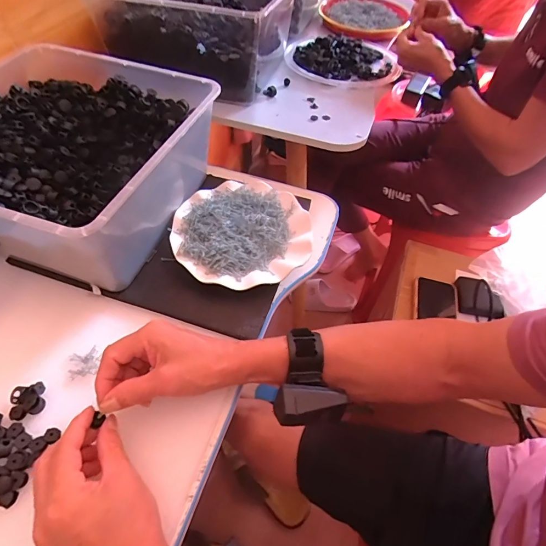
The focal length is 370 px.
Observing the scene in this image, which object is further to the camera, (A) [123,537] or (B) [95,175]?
(B) [95,175]

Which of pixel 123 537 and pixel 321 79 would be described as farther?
pixel 321 79

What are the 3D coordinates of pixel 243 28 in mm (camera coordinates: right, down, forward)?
(-51, -429, 630)

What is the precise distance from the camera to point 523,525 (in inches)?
15.34

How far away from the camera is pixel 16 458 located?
348 mm

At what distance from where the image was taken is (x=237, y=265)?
457 mm

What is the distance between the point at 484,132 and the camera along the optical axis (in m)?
0.64

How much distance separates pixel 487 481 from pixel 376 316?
2.015ft

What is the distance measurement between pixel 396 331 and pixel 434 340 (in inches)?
1.45

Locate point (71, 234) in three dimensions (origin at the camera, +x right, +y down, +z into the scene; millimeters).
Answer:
(-177, -34, 327)

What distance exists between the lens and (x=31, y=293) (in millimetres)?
453

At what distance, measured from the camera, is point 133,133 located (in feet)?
1.69

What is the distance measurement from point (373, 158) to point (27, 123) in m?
0.66

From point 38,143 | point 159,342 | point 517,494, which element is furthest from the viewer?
point 38,143

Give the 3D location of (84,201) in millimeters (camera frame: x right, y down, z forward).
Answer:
(-247, -94, 486)

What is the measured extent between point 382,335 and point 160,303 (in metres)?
0.26

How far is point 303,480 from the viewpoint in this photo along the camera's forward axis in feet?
1.76

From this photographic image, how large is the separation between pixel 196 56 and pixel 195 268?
37.0 cm

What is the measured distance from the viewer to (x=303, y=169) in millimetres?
721

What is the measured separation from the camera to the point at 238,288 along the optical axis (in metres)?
0.44

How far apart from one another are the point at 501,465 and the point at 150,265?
19.99 inches

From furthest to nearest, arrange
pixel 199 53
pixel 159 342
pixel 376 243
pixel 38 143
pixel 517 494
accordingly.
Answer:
pixel 376 243 → pixel 199 53 → pixel 38 143 → pixel 517 494 → pixel 159 342

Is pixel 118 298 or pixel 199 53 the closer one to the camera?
pixel 118 298
